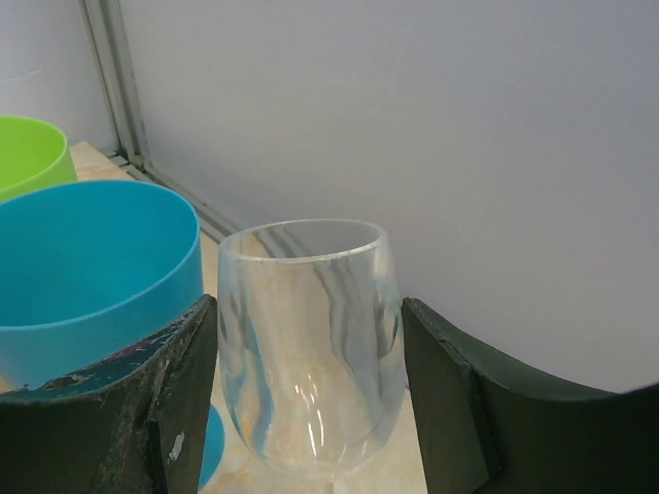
The gripper tips — how far from the bowl at (35,156), in cm? Reply in plain English.
Something like 17.9 cm.
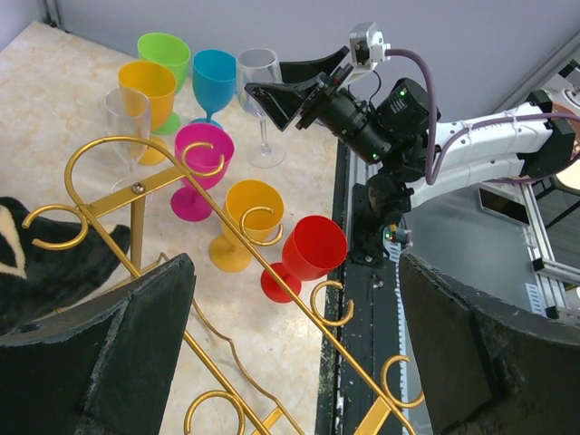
The gripper tips — how far from the rack at (133,195), in cm? Reply in plain English.
Something like 16.2 cm.
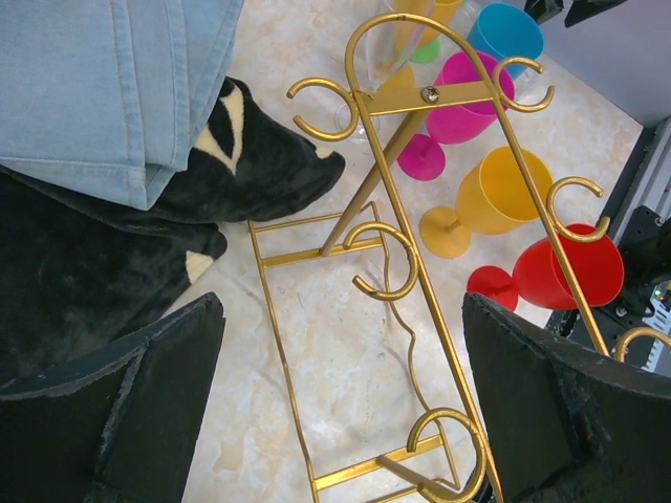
The gripper tips — how far from the rack at (415,104), in cm? Reply in plain English.
Something like 11.3 cm.
